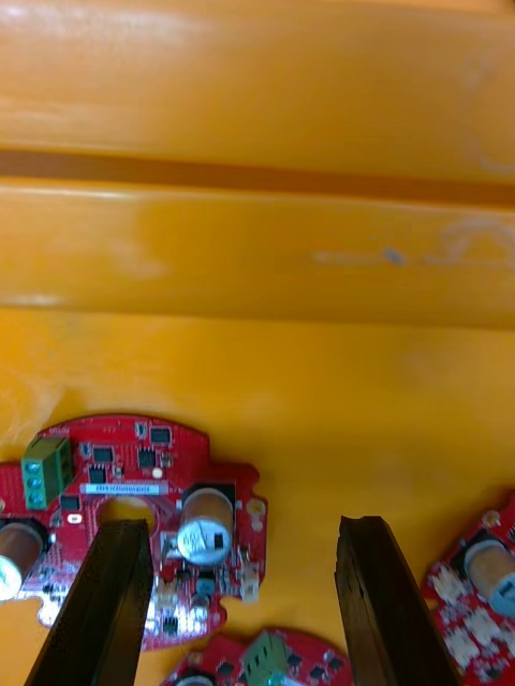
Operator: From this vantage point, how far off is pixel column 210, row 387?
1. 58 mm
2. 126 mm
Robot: 2. 126 mm
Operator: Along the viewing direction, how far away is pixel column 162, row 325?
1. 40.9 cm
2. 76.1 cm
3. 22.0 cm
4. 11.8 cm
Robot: 4. 11.8 cm
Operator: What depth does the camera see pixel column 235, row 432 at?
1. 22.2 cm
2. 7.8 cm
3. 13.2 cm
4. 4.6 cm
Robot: 3. 13.2 cm
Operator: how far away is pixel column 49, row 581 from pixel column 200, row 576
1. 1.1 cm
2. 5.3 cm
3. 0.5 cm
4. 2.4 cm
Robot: 2. 5.3 cm
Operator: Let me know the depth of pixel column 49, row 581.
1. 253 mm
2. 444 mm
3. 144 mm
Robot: 3. 144 mm
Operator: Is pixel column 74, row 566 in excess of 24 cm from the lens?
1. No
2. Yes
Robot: 1. No
